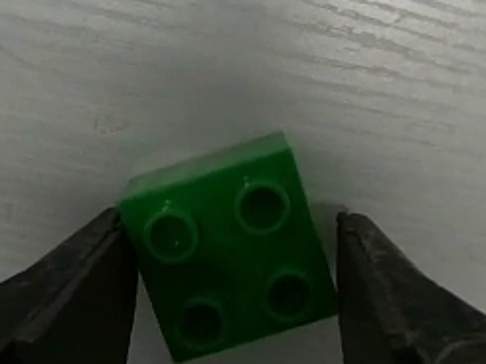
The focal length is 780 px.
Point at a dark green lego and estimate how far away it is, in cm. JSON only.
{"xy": [234, 279], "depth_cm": 13.4}
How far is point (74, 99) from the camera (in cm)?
14.6
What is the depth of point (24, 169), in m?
0.148
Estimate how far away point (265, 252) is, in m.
0.134
